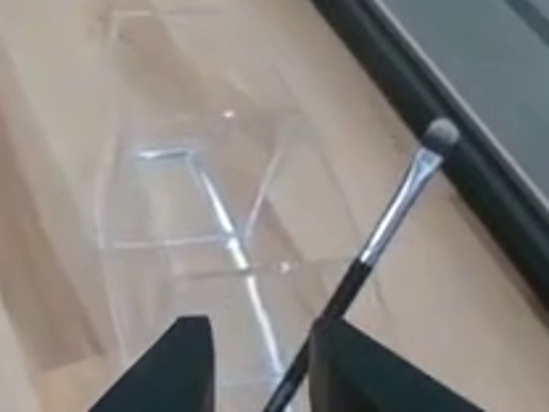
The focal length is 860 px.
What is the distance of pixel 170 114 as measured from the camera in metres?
0.410

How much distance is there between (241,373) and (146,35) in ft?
0.646

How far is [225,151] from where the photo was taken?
40.4cm

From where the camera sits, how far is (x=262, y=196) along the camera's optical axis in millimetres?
391

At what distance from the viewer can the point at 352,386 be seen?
0.087 meters

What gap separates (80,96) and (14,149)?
1.86 inches

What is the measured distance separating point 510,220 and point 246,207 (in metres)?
0.122

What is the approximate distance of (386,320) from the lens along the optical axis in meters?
0.367

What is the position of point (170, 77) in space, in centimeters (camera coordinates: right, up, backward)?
(-5.3, 6.4, -42.7)

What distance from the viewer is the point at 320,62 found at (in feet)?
1.530

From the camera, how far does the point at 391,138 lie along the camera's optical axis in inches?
17.41

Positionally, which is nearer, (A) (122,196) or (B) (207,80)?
(A) (122,196)

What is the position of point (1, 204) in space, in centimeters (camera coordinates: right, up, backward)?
(-11.5, 0.1, -34.9)

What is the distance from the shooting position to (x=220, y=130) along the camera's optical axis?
413 mm

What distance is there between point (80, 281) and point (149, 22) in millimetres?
170

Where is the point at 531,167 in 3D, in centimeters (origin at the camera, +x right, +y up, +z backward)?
(50.4, 7.7, -177.7)

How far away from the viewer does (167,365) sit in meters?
0.088

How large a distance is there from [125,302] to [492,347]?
15.6 cm

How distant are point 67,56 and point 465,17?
178.6 centimetres

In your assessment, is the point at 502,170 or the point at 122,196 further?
the point at 502,170
